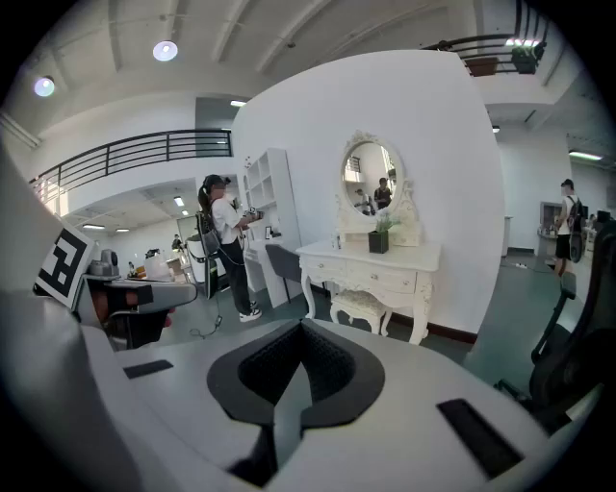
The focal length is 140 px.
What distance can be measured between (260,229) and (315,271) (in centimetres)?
156.9

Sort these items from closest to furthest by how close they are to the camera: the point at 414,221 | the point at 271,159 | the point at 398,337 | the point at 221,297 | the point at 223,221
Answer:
the point at 414,221 < the point at 398,337 < the point at 223,221 < the point at 271,159 < the point at 221,297

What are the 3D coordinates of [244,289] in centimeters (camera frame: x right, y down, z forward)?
(-65.0, 48.9, 146.9)

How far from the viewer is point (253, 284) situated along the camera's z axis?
2.129 m

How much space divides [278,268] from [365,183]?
114.7 centimetres

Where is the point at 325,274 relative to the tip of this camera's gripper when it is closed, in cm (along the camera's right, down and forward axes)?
(15.5, 16.2, 92.3)

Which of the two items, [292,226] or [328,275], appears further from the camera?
[292,226]

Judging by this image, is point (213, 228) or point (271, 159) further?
point (271, 159)

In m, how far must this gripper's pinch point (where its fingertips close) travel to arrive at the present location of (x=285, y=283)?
1.646

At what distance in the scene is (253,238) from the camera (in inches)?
98.95

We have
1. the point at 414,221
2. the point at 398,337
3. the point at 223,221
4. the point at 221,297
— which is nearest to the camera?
the point at 414,221

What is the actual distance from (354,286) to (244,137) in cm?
328.9

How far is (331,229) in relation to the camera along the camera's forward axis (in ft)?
4.655

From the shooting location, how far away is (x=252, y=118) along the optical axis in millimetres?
2077

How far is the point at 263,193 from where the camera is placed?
1827mm

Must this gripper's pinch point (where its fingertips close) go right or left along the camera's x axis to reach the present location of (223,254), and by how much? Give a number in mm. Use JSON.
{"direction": "left", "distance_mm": 786}

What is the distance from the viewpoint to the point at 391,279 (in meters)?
0.640

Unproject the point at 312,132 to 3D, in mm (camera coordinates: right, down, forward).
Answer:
(72, -1143, 1257)

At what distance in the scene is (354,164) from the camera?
3.504 feet

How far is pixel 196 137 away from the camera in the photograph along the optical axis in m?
2.465

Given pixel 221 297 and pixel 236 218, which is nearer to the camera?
pixel 236 218

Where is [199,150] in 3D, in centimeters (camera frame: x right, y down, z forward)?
(-245.8, -220.4, 259.2)

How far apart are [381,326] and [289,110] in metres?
2.466

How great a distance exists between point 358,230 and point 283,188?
106.0 cm

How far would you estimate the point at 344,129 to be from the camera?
39.68 inches

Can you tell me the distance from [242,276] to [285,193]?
3.521 feet

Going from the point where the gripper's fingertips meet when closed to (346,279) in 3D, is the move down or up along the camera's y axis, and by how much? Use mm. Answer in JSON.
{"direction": "down", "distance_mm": 170}
